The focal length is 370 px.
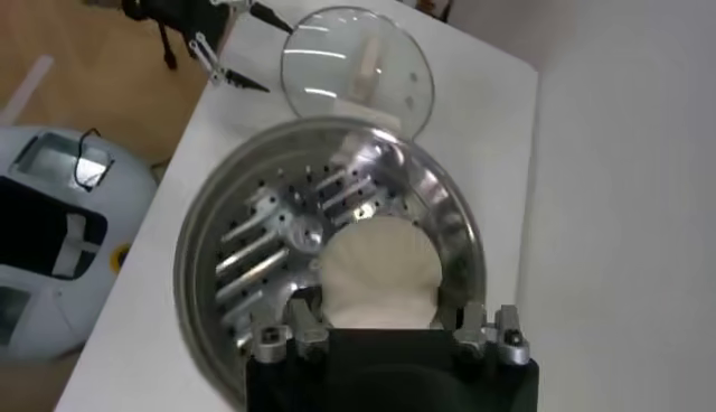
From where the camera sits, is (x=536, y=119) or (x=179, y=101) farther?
(x=179, y=101)

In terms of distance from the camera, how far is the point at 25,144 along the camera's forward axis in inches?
36.63

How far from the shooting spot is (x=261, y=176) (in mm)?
411

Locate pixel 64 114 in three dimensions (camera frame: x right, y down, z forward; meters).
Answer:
(-0.995, -0.310, 1.213)

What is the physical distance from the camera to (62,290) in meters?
0.861

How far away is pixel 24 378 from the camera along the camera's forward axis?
0.984 m

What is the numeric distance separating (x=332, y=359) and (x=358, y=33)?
0.664m

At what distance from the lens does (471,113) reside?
0.710 meters

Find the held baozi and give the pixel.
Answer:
(377, 272)

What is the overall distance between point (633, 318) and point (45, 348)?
1.184m

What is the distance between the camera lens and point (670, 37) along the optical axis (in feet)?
1.691

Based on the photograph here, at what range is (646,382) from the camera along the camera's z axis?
1.315 feet

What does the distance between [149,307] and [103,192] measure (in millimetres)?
624

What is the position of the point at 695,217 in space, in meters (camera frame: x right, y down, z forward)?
(0.376, 0.011, 0.410)

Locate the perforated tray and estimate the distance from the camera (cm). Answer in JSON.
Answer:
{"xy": [269, 242], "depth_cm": 39.5}

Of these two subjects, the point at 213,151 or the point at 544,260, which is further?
the point at 544,260

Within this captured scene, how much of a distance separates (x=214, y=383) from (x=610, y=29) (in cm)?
79.6

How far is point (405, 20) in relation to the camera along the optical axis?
0.727 m

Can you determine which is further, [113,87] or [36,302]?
[113,87]
